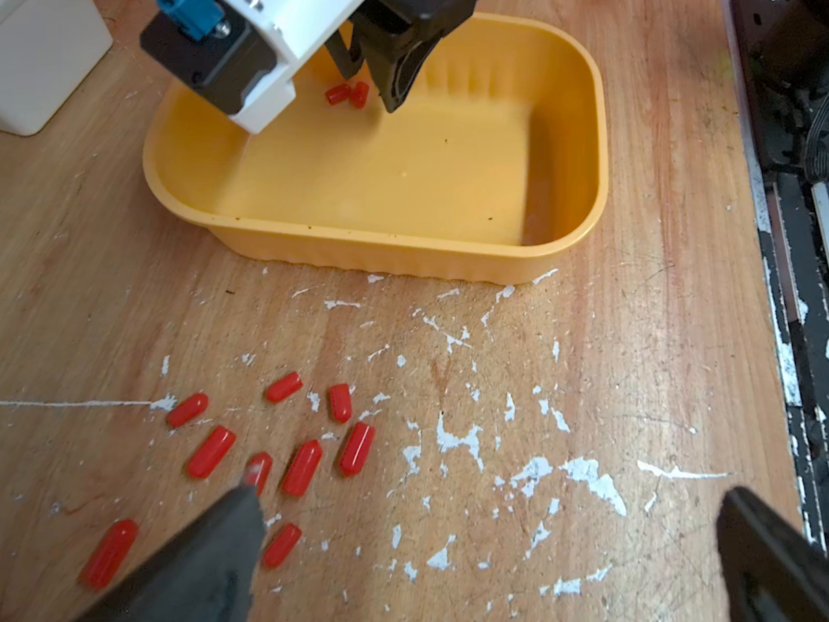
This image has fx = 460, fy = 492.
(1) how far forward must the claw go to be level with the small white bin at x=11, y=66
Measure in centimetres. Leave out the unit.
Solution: 23.3
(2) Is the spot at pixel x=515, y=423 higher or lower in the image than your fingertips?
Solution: higher
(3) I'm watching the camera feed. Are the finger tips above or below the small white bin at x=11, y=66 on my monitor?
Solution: below
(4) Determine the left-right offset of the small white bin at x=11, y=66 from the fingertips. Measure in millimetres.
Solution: left 286
